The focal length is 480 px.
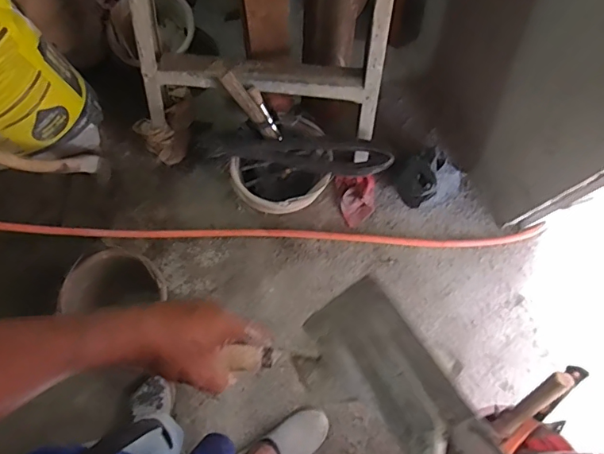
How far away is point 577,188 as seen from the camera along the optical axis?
108.8 cm

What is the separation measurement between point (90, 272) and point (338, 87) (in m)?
0.75

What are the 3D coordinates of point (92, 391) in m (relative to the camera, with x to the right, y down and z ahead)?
(-0.558, 0.435, 1.258)

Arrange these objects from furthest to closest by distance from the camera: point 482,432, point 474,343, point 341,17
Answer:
point 474,343 → point 341,17 → point 482,432

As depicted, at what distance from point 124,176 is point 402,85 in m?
0.90

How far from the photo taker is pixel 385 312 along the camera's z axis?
459 mm

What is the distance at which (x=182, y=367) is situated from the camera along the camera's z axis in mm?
427

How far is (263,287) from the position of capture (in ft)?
4.33

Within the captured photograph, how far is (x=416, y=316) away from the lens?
1.33m

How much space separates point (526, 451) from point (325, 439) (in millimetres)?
463

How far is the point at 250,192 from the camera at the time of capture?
1.20 meters

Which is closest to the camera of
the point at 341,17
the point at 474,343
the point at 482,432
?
the point at 482,432

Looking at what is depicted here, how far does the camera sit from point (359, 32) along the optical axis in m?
1.26

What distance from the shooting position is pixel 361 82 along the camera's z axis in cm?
110.5

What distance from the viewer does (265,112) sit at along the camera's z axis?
114.8 centimetres

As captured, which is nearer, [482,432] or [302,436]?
[482,432]

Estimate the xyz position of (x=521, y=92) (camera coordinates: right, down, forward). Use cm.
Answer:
(52.5, -32.4, 116.8)

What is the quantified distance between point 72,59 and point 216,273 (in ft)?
2.37

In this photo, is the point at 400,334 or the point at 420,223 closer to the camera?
the point at 400,334

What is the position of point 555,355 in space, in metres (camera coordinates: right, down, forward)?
(0.665, 0.337, 1.318)

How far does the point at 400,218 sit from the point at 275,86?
20.58 inches

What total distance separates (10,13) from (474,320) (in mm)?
1311

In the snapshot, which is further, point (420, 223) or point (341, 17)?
point (420, 223)
